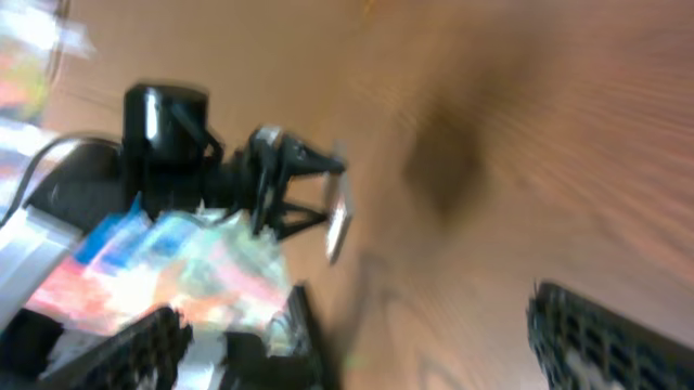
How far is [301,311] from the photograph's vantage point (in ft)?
2.154

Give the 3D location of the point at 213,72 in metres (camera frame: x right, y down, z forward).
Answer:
(-0.314, -0.291, 0.842)

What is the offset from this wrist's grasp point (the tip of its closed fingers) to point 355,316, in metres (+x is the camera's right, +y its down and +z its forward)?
(0.017, 0.151, 0.434)

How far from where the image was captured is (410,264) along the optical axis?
1.485 ft

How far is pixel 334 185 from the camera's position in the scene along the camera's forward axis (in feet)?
1.352

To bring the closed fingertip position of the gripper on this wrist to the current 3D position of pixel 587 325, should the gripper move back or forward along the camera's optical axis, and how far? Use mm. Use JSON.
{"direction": "back", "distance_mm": 20}

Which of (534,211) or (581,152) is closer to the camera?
(581,152)

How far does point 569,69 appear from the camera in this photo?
327mm

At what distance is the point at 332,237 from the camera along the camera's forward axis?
0.373 m

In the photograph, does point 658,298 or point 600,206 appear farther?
point 600,206

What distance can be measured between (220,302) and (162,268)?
0.223 m

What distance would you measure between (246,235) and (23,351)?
697 mm

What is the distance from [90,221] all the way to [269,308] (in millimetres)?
987

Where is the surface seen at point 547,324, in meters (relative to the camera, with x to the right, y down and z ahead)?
(0.052, 0.033, 0.088)

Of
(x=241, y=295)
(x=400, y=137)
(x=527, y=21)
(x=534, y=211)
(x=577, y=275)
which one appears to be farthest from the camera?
(x=241, y=295)

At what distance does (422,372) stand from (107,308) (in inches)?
41.08

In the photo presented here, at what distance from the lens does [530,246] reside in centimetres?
31.3

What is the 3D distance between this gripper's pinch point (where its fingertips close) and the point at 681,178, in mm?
268

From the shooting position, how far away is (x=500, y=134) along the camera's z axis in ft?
1.249

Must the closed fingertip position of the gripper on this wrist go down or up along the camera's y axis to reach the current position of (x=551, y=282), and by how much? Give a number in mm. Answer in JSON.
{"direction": "down", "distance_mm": 38}

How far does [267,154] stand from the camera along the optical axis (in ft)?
1.170

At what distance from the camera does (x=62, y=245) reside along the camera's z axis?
0.313m

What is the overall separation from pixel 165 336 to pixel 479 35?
0.496 metres

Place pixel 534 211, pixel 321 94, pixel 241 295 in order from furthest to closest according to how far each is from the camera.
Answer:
pixel 241 295, pixel 321 94, pixel 534 211

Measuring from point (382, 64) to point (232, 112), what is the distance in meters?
0.415

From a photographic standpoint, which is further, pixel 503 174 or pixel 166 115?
pixel 503 174

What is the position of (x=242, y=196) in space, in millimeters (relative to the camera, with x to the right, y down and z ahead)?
(-103, 3, 358)
